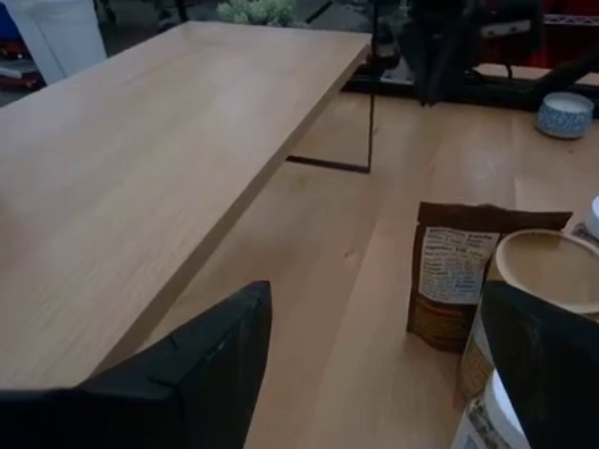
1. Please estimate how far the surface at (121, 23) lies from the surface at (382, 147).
392.8 cm
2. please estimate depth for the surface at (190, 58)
It's roughly 35.7 cm from the lens.
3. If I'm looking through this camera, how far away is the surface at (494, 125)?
It's 55.3 cm away.
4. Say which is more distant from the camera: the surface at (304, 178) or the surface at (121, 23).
It's the surface at (121, 23).
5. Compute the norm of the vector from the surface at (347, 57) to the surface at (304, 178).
Best guess: 16.5 cm.
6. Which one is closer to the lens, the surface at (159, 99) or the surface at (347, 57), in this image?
The surface at (159, 99) sits closer.
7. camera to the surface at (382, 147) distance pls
I'd say 52.5 cm.
